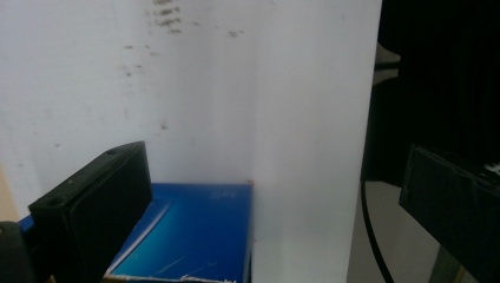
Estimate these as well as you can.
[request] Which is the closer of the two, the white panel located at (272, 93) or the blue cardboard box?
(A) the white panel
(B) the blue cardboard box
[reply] B
